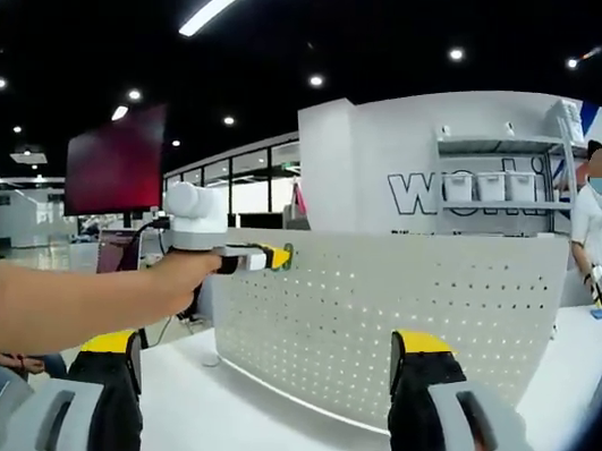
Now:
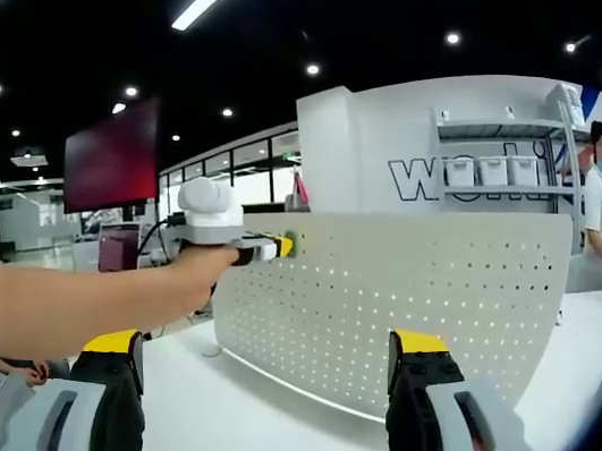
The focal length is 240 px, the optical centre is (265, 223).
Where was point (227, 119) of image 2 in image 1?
[228, 127]
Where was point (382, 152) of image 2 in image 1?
[382, 165]
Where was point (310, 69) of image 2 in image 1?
[313, 80]
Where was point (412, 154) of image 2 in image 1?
[411, 168]
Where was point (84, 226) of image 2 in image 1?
[81, 226]
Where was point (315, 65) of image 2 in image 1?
[319, 76]
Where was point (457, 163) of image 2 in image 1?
[455, 178]
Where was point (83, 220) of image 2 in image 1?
[80, 221]
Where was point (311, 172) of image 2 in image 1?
[310, 183]
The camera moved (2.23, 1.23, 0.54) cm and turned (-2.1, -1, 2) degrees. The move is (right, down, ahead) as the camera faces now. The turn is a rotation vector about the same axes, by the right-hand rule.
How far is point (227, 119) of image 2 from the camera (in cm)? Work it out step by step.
Same point in image 1: (228, 127)
Lens distortion: too large to triangulate
Depth by eye ≈ 440.0 cm
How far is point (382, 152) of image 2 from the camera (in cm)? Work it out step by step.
Same point in image 1: (382, 165)
Lens distortion: too large to triangulate
Depth by eye ≈ 243.4 cm
